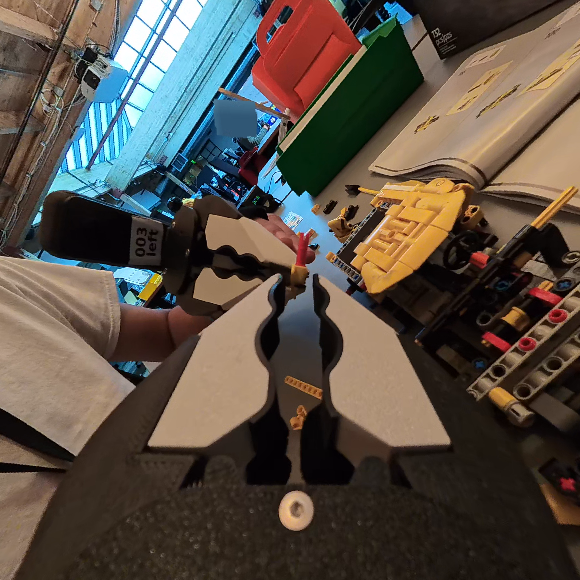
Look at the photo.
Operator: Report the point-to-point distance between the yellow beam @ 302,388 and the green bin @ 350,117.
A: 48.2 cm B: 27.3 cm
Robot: A
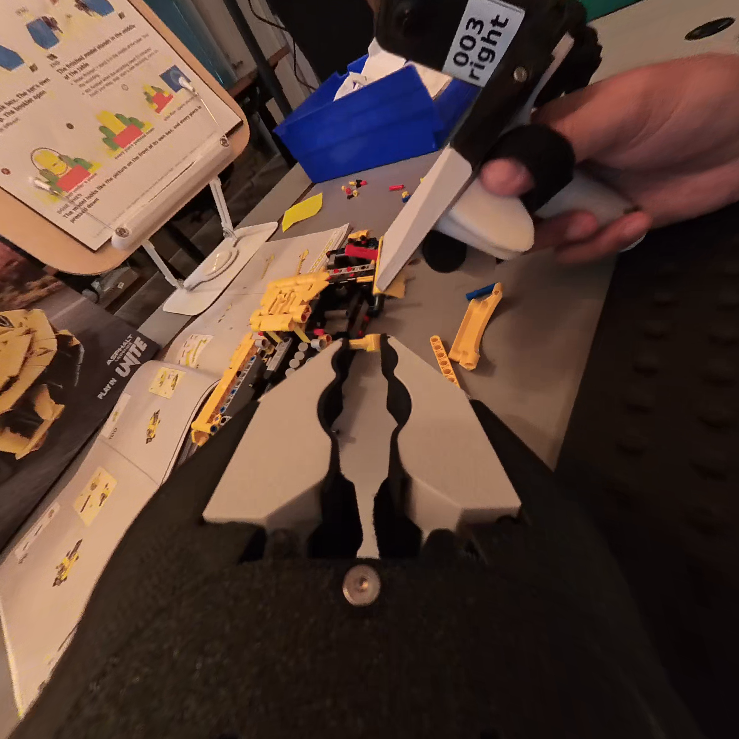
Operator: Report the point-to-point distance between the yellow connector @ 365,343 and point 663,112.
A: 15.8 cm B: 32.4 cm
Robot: A
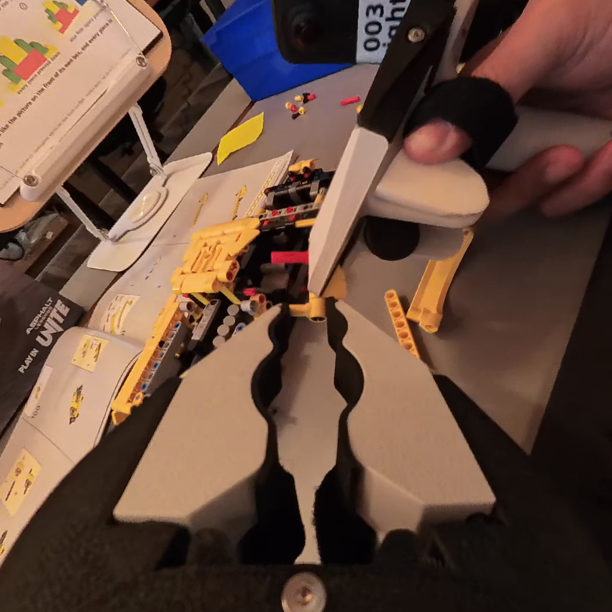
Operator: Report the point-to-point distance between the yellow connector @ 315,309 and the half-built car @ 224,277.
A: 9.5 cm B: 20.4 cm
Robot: A
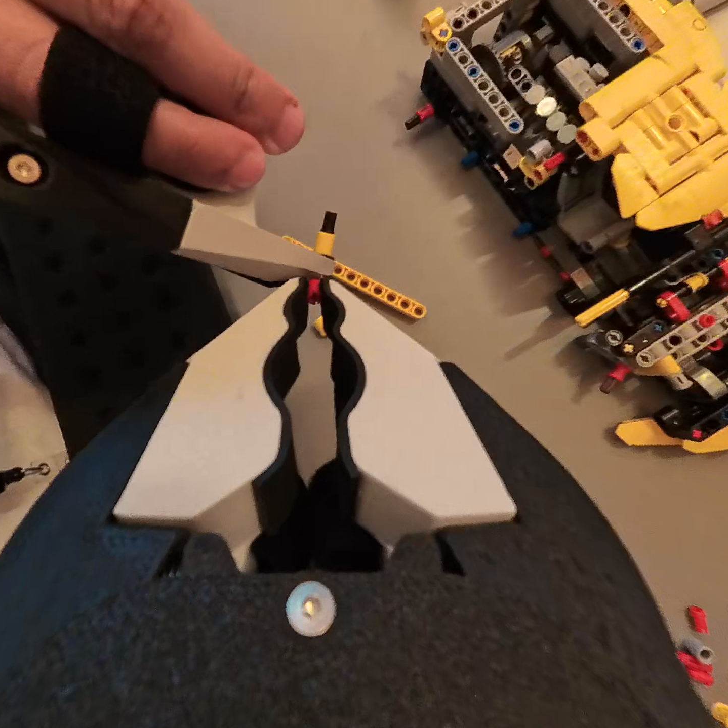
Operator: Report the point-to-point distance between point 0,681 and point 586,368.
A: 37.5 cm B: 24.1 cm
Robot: B
